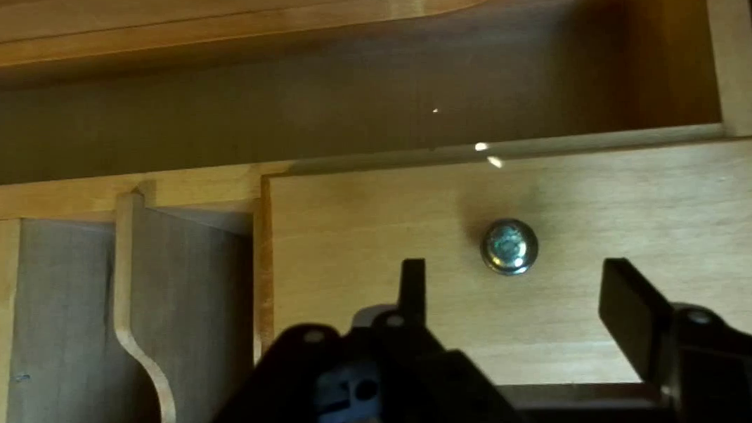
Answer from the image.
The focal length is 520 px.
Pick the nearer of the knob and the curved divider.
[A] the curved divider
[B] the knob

[B] the knob

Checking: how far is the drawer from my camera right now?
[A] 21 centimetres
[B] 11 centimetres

[A] 21 centimetres

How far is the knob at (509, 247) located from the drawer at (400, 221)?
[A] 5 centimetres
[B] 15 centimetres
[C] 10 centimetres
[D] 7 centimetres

[A] 5 centimetres

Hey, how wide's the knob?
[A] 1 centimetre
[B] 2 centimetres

[B] 2 centimetres

